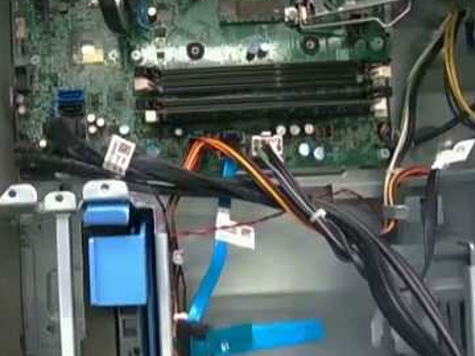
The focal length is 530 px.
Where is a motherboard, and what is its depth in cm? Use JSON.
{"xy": [189, 5], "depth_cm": 34.4}
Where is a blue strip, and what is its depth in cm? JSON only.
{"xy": [201, 302], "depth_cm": 28.8}
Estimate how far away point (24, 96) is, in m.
0.340
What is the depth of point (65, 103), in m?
0.338
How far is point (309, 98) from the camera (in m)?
0.327
